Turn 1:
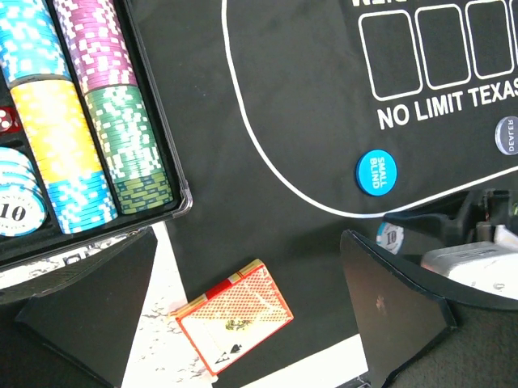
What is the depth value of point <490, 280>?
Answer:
Around 5.9 inches.
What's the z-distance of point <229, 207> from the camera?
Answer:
Around 11.9 inches.
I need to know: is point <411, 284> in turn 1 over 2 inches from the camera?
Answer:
Yes.
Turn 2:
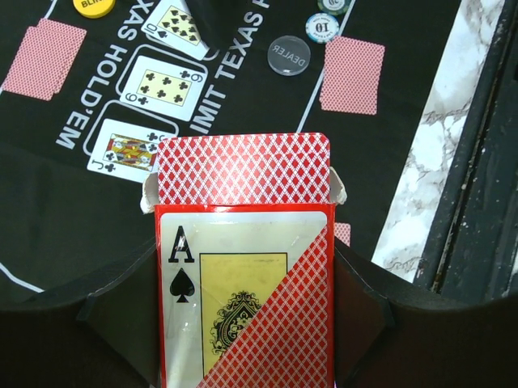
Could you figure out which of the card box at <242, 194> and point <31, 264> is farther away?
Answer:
Point <31, 264>.
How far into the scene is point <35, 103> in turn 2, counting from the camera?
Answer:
Around 14.4 inches.
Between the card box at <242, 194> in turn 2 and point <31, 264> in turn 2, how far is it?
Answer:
Around 13.0 inches.
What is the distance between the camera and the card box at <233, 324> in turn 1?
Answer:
Around 11.3 inches.
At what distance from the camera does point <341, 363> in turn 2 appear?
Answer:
Around 4.0 inches.
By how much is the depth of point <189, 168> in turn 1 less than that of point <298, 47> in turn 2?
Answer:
3.3 inches.
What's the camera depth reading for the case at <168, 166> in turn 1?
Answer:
Around 10.0 inches.
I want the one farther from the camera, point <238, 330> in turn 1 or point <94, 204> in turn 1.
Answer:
Point <238, 330> in turn 1.
